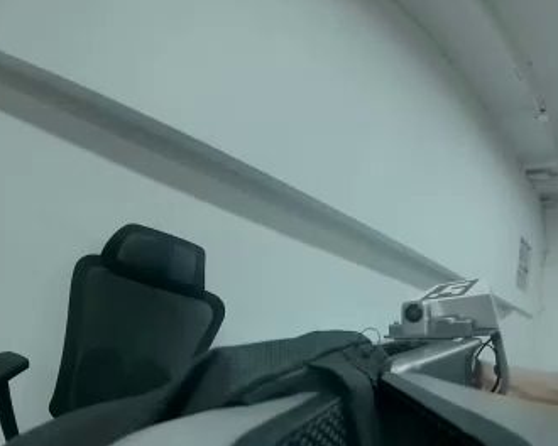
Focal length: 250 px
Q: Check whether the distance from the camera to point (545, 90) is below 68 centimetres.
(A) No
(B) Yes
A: (A) No
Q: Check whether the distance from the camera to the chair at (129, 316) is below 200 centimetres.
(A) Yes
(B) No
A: (A) Yes
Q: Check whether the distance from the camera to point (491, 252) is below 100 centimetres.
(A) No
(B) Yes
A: (A) No
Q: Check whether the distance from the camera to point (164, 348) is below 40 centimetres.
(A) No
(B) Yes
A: (A) No
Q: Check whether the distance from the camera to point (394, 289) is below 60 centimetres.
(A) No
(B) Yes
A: (A) No
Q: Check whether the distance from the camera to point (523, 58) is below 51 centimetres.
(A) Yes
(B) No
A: (B) No
